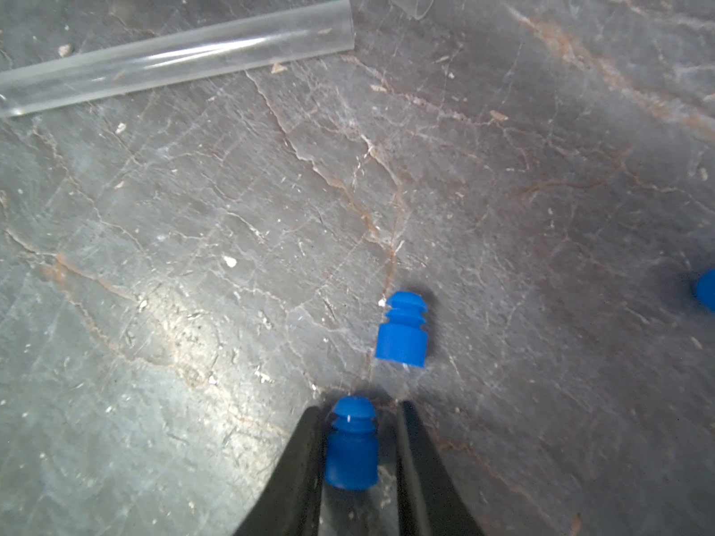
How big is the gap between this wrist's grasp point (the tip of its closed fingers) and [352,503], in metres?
0.022

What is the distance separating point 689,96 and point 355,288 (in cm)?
14.3

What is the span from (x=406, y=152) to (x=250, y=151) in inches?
2.41

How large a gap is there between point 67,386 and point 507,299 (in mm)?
158

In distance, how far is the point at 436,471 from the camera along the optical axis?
0.227 feet

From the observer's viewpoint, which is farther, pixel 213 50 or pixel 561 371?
pixel 213 50

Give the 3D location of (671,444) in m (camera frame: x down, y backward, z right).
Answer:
(0.052, -0.097, 0.099)

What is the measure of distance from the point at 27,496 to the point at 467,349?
0.156 metres

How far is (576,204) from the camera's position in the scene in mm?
109

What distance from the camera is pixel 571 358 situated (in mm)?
102

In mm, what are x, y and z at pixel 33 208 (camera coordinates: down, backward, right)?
(-22, -117, -129)

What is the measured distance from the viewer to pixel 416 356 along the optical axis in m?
0.092

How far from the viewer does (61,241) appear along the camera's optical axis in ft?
0.376

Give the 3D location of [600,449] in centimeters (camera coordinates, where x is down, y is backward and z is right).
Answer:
(5.4, -9.8, 7.7)

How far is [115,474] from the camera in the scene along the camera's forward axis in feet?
0.335

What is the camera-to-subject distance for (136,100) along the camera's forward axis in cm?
12.3

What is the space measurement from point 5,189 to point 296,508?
16.1cm

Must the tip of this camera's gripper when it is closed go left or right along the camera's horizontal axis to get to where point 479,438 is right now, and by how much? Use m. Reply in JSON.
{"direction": "right", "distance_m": 0.040}

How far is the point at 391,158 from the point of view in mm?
114

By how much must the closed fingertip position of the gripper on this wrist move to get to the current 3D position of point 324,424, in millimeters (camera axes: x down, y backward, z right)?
(1, -5, -11)

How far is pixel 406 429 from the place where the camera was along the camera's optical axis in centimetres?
8.3

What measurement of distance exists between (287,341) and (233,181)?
0.200 feet

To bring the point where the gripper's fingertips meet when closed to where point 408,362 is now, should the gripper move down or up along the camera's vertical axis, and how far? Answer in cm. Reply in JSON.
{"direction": "up", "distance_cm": 2.2}
